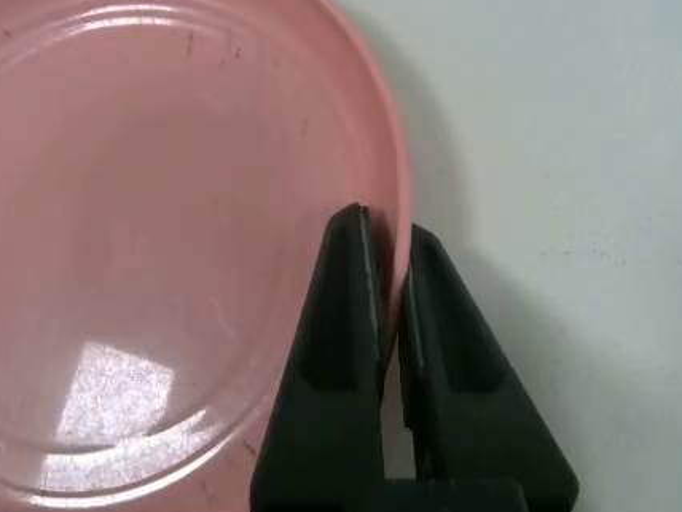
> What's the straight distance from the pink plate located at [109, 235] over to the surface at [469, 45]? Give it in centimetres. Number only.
11.2
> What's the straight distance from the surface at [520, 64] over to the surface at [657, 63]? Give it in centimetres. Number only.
3.5
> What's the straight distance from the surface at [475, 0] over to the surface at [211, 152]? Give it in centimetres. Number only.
8.7
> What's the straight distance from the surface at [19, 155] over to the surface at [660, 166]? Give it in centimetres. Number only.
17.5
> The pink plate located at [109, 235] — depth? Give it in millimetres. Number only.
139
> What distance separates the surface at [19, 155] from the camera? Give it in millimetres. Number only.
149
